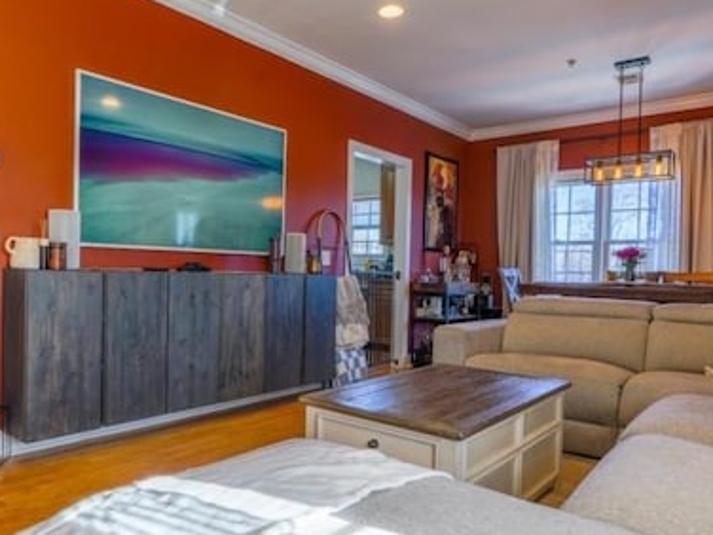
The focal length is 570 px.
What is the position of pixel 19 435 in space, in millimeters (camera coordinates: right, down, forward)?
(-1668, 831, 2615)

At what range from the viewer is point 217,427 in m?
3.49

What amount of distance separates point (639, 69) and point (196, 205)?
4.00m

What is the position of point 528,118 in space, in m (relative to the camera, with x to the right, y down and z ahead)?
(1.96, -1.73, 6.92)

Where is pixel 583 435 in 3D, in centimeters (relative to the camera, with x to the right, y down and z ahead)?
(119, 90, 318)

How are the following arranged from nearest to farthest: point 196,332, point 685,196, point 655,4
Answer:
1. point 196,332
2. point 655,4
3. point 685,196

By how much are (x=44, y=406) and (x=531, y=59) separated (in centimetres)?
454

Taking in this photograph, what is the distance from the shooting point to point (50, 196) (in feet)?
9.84

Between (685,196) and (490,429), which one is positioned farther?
(685,196)

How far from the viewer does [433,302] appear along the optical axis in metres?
6.45

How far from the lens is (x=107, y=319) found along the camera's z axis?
2.92 meters

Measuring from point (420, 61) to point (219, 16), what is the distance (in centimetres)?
187

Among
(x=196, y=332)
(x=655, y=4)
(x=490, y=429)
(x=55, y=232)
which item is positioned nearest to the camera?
(x=490, y=429)

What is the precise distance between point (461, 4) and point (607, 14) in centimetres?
103

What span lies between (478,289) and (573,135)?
204cm

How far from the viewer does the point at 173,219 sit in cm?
369

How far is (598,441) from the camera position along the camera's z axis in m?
3.14

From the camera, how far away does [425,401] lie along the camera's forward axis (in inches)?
89.0

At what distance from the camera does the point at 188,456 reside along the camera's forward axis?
2924 millimetres

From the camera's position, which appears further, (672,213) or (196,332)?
(672,213)

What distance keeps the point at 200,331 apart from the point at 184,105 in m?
1.53

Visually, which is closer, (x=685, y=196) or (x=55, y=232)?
(x=55, y=232)

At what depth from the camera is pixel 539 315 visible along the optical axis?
13.0ft
